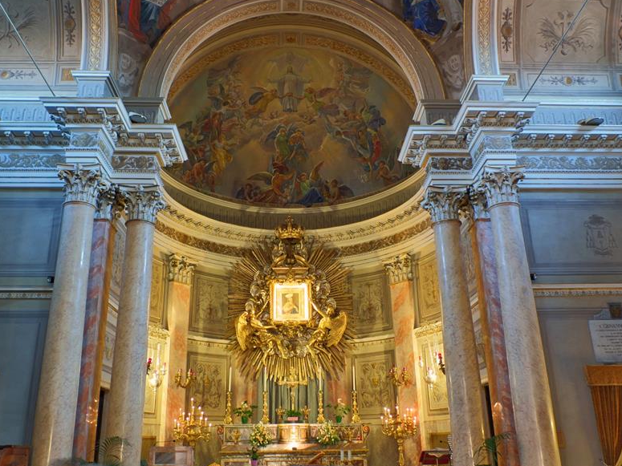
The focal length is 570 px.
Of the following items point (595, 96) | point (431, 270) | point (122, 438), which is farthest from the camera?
point (431, 270)

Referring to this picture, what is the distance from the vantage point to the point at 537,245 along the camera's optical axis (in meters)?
11.1

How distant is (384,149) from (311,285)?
4.65m

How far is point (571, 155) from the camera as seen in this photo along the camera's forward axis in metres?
11.6

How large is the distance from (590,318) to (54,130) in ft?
34.8

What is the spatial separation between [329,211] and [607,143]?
28.4 ft

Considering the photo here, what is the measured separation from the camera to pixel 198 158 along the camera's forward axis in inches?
673

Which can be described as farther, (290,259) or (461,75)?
(290,259)

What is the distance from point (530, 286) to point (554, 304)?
1.11 m

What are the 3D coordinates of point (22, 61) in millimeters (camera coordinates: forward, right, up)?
(11573, -5890, 3500)

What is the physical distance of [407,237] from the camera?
16.2 metres

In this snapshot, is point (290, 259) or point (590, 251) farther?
point (290, 259)

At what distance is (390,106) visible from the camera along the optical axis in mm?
17007

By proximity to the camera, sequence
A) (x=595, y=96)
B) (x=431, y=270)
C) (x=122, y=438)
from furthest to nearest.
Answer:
(x=431, y=270)
(x=595, y=96)
(x=122, y=438)

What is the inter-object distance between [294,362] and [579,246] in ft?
27.6

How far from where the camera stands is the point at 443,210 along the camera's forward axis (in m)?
11.5

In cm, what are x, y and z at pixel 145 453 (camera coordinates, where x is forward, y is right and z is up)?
(1334, -390, -520)

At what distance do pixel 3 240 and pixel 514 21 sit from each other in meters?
11.0

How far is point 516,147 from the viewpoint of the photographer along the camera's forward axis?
1155 cm

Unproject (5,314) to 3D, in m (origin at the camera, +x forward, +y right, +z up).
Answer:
(10.13, -5.49, -1.47)

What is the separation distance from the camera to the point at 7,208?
10.8 metres

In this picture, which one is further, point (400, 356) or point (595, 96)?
point (400, 356)

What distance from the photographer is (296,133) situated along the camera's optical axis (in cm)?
1806
